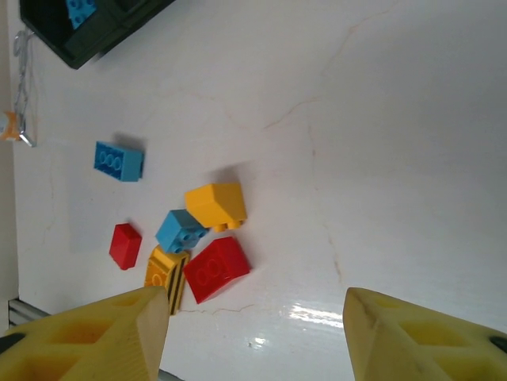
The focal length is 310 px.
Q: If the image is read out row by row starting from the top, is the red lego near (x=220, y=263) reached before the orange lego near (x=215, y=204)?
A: No.
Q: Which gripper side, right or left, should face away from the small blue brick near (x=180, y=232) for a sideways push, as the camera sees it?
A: Right.
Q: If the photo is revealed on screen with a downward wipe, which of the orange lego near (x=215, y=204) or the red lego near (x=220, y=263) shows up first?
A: The orange lego.
